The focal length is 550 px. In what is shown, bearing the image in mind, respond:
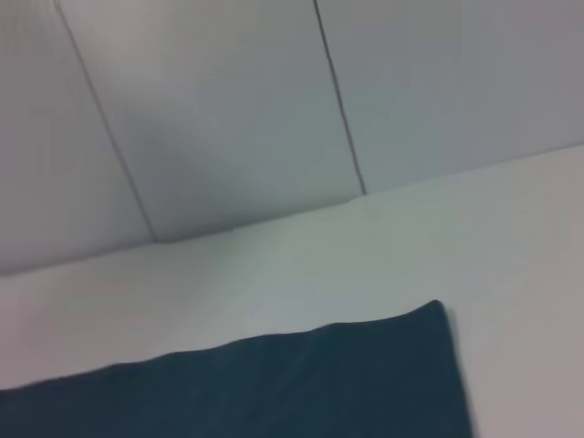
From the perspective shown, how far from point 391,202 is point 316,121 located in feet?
0.558

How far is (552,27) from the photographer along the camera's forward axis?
74.8cm

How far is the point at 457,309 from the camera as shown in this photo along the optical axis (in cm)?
51.1

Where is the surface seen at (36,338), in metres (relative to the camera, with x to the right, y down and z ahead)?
(-0.358, 0.161, 0.767)

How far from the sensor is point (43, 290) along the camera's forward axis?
97.4 centimetres

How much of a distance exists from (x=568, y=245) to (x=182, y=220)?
633mm

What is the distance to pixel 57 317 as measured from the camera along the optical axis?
2.714 feet

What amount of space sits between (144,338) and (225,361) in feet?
0.532

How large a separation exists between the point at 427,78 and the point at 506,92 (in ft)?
0.371

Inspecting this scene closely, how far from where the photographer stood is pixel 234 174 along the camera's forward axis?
36.36 inches

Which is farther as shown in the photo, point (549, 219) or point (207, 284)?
point (207, 284)

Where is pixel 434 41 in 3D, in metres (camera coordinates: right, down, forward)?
(0.193, -0.254, 0.783)

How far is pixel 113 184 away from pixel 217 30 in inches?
13.24

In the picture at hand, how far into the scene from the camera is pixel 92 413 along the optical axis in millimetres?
533

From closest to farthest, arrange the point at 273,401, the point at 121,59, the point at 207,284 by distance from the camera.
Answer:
the point at 273,401, the point at 207,284, the point at 121,59

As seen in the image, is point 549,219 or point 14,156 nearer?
point 549,219

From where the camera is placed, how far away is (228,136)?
898 millimetres

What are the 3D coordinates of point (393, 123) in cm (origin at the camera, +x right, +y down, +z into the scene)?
(14.6, -14.9, 83.9)

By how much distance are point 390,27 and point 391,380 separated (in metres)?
0.530

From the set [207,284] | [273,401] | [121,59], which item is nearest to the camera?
[273,401]

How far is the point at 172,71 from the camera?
34.29 inches

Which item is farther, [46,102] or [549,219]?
[46,102]

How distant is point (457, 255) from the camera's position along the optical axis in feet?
2.020
